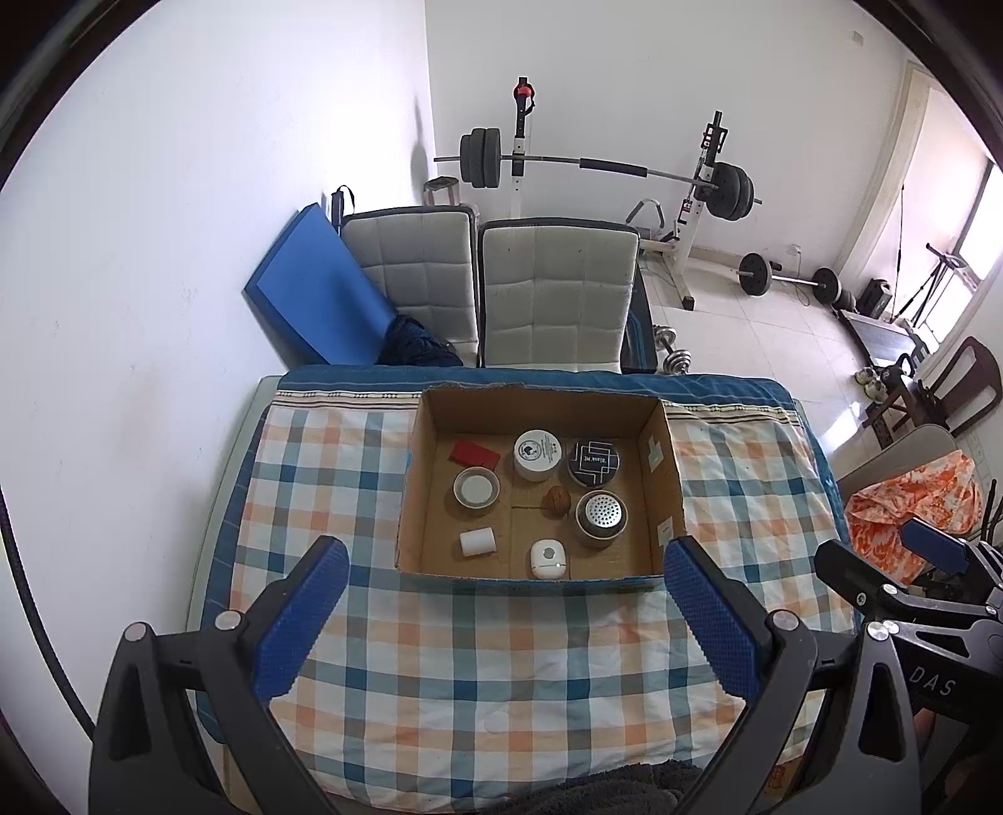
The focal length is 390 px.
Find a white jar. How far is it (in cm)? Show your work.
Pixel: (537, 454)
Edges: (534, 429), (541, 480)
Size in the image = sqrt((541 - 534)^2 + (480 - 429)^2) = 51 px
Physical size: about 7.5 cm
Depth = focal length * physical size / size in the image = 390 * 7.5 / 51 = 57.4 cm
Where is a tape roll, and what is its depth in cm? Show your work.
Pixel: (475, 489)
Edges: (452, 489), (499, 489)
Size in the image = 499 - 452 = 47 px
Physical size: about 6.4 cm
Depth = focal length * physical size / size in the image = 390 * 6.4 / 47 = 53.1 cm
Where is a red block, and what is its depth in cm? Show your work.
Pixel: (475, 454)
Edges: (453, 447), (495, 466)
Size in the image = sqrt((495 - 453)^2 + (466 - 447)^2) = 46 px
Physical size: about 7.1 cm
Depth = focal length * physical size / size in the image = 390 * 7.1 / 46 = 60.2 cm
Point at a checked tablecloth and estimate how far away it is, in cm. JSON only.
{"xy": [501, 647], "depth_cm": 42.9}
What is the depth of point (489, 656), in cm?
42.3
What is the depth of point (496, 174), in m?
1.520
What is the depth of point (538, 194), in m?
1.914
